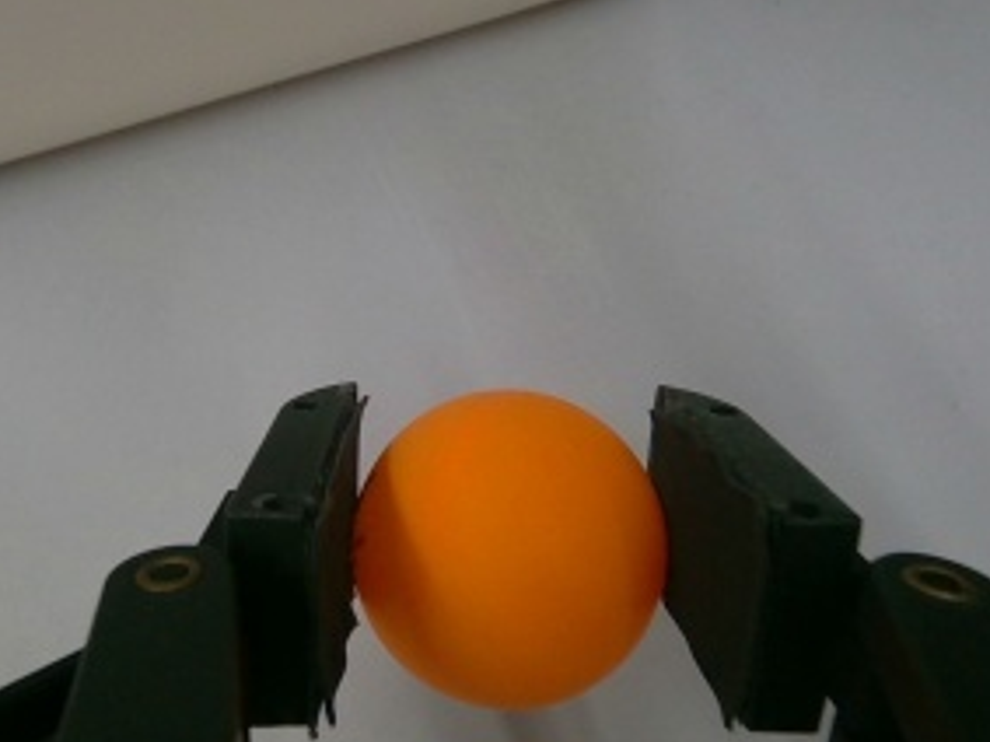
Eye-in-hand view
> Quick check: width of the smooth orange ball at pixel <508, 544>?
1. 1.4 inches
2. 2.4 inches
1.
> What distance separates the smooth orange ball at pixel <508, 544> from the camera?
1. 1.6 inches
2. 3.2 inches
2.
